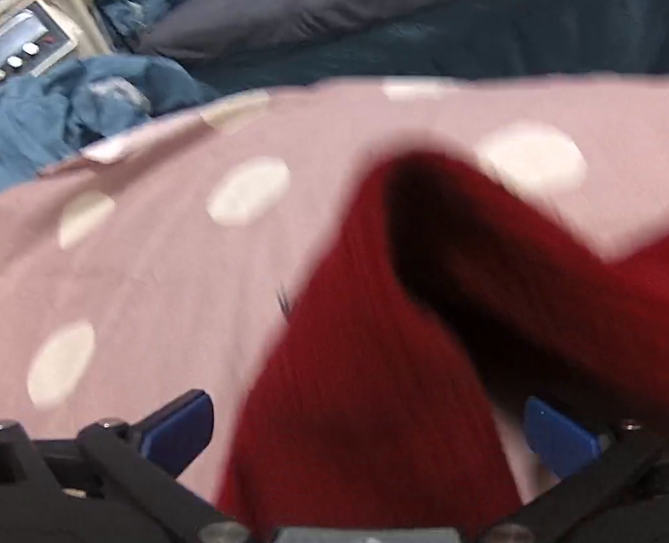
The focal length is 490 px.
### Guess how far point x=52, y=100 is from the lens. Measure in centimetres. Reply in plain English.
Roughly 53.9 centimeters.

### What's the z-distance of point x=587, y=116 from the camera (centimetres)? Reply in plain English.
Looks like 29.2 centimeters.

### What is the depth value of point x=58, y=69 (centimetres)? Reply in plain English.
About 54.9 centimeters from the camera.

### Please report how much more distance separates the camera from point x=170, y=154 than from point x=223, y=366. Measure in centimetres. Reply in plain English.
Point x=170, y=154 is 21.4 centimeters farther back.

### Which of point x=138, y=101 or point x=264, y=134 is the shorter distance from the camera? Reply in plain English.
Looks like point x=264, y=134.

